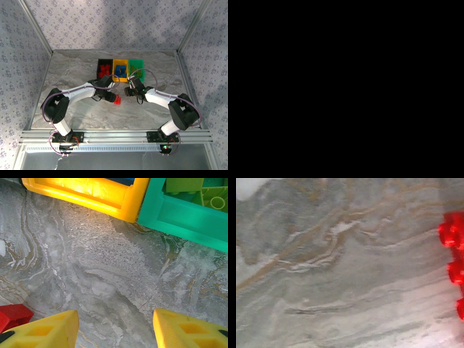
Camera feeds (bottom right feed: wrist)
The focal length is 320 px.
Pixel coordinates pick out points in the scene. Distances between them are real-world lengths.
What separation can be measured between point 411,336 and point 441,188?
0.06 metres

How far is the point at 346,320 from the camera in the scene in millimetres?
131

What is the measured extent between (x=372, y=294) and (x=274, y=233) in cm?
4.4

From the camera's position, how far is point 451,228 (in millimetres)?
111

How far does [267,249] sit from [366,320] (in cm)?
4.7

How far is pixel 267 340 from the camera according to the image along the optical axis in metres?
0.13

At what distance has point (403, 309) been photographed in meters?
0.13

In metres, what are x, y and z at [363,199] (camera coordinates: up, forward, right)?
(0.025, 0.126, 0.006)

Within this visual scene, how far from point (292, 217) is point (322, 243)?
14mm

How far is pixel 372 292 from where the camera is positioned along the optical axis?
0.426ft

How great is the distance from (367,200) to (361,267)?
2.6 centimetres

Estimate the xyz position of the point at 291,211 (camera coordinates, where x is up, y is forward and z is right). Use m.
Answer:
(0.019, 0.125, -0.021)

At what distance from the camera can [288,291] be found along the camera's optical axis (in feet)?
0.42

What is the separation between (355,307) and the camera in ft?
0.43

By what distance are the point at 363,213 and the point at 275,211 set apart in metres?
0.03

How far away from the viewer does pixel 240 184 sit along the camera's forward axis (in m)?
0.12

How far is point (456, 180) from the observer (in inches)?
4.94

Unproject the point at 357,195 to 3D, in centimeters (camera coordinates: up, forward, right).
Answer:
(2.6, 12.5, 0.3)
